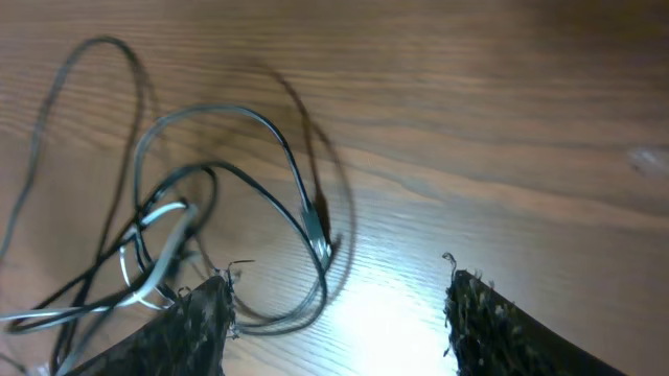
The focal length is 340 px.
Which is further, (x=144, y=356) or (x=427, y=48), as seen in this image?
(x=427, y=48)

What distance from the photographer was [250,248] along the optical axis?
0.309 metres

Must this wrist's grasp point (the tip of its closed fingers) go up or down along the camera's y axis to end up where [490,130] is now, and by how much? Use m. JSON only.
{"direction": "up", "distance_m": 0.072}

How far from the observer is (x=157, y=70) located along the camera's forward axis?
333 millimetres

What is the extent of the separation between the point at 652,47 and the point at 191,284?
0.398 metres

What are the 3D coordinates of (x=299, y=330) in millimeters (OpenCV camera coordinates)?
(-28, 127, 297)

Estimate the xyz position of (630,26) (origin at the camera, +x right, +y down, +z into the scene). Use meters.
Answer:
(0.168, -0.089, 0.188)

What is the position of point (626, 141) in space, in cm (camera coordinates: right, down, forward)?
(17.1, -2.6, 19.4)

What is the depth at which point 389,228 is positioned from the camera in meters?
0.256

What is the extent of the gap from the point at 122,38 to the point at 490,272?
1.328 ft

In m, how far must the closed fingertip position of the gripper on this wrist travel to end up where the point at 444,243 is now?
0.167

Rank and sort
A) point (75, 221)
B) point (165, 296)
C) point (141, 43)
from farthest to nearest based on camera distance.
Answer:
point (75, 221) > point (165, 296) > point (141, 43)

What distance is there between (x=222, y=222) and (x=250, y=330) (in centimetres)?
10.5

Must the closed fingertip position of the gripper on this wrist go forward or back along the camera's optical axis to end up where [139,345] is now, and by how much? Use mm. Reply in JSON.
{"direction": "back", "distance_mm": 32}

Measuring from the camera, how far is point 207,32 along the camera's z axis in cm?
30.4

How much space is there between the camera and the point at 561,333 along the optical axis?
0.217 metres

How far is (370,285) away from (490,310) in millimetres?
202

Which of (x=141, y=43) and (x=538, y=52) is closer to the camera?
(x=538, y=52)

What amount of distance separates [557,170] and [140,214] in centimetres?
37.6

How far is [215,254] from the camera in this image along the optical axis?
32.7 cm

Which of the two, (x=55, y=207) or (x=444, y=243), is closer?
(x=444, y=243)

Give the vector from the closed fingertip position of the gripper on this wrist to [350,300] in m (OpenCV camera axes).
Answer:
(0.016, 0.058, 0.180)

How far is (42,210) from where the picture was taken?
17.24 inches

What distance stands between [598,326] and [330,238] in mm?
185

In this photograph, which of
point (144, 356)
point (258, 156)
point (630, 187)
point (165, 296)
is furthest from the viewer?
point (165, 296)

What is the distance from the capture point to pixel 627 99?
0.192m

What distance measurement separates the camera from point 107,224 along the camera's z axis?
1.273 feet
